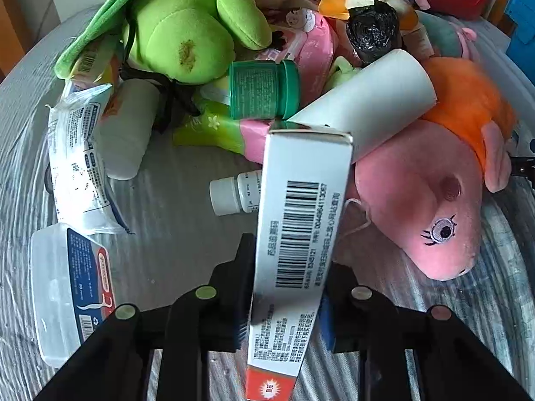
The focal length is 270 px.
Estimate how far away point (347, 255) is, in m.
0.177
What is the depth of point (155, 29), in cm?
15.8
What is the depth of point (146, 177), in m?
0.196
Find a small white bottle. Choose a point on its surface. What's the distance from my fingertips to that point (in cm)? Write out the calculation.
Where the fingertips would meet: pixel (280, 244), depth ≈ 13.1 cm
Small white bottle: pixel (234, 195), depth ≈ 17.2 cm
Forward = object depth - fingertip depth = 17.2 - 13.1 = 4.1 cm
Right of the fingertips ≈ -3.0 cm
Down from the fingertips ≈ -2.2 cm
Distance = √(forward² + right² + down²) = √(4.1² + (-3.0)² + (-2.2)²) = 5.5 cm
